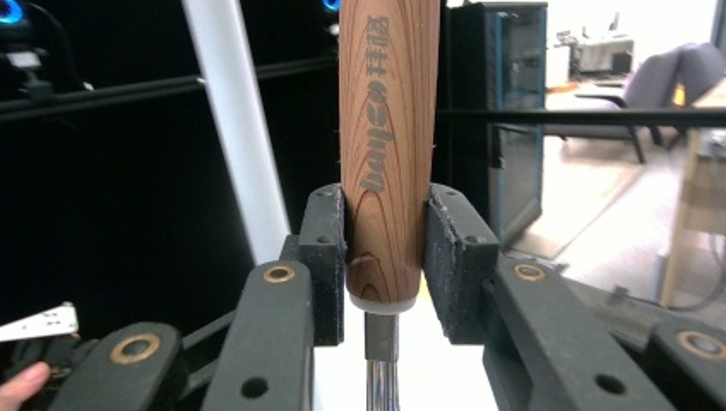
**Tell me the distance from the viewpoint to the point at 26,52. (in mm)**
808 millimetres

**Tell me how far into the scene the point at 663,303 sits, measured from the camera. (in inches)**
54 inches

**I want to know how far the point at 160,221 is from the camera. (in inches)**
44 inches

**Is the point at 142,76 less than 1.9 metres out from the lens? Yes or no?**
yes

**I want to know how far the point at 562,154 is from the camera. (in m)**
3.30 metres

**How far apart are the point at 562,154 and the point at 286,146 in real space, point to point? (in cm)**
284 centimetres

